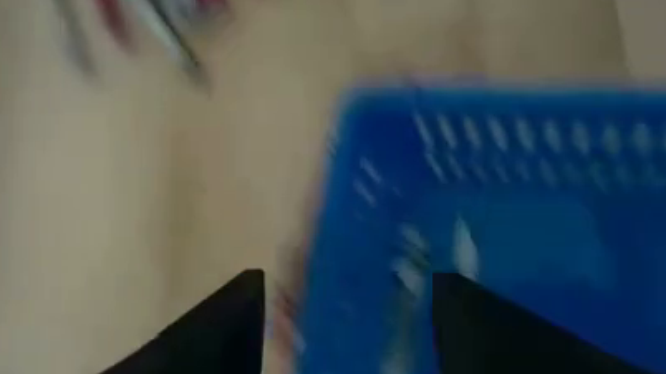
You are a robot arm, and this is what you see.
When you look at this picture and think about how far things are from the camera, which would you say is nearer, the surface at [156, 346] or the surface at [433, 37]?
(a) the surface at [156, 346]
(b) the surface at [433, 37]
a
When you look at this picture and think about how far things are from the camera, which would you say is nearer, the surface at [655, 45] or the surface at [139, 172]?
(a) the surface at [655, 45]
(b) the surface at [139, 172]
a
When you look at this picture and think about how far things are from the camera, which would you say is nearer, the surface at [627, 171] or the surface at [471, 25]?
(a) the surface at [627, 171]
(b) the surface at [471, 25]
a
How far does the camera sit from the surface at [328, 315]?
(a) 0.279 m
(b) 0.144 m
b
